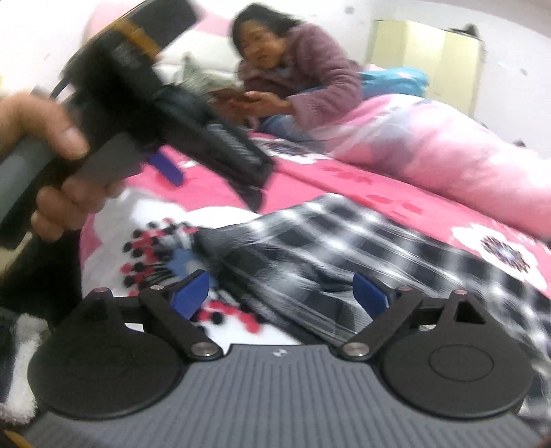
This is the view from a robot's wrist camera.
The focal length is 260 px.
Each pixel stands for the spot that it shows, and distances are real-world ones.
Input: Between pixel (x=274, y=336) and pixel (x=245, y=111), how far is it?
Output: 0.670m
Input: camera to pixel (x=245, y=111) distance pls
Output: 0.698m
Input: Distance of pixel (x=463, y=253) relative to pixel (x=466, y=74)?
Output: 2.209m
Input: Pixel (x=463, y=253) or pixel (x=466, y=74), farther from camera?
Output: pixel (x=466, y=74)
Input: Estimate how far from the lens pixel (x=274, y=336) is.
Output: 0.153m
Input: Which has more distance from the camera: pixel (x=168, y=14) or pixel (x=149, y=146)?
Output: pixel (x=149, y=146)
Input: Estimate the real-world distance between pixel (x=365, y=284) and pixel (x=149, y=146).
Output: 0.157m
